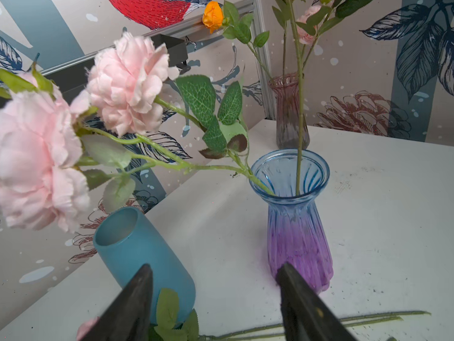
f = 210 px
Operator: Would sliding the leaf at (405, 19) a little leftward in the image bring it nearer to the vase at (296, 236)?
Robot: Yes.
Operator: Does the vase miss out on being the less distant of it and the leaf from the lens?
Robot: No.
Operator: Seen from the camera, in which direction would pushing the vase sideways never bring it nearer to the leaf: right or left?
Robot: Left.
Operator: If a torch held at the camera lights two identical objects, which ends up lit more weakly, the vase or the leaf?
Robot: The leaf.
